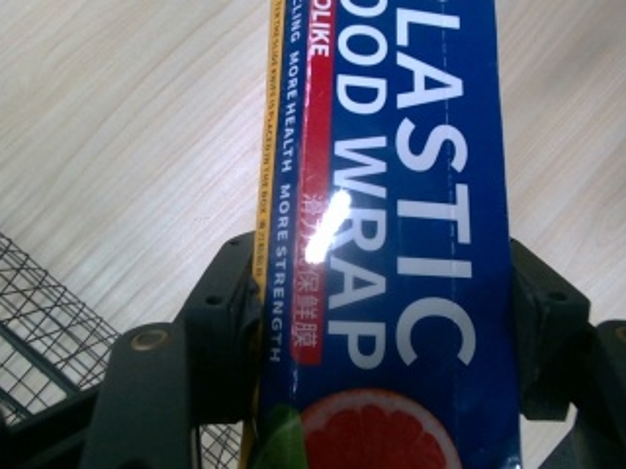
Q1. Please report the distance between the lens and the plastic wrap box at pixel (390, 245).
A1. 3.3 inches

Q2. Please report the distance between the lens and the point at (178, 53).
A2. 11.0 inches

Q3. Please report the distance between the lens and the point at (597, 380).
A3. 2.6 inches

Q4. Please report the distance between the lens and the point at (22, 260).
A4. 10.8 inches

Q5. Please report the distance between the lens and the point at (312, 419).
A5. 2.9 inches

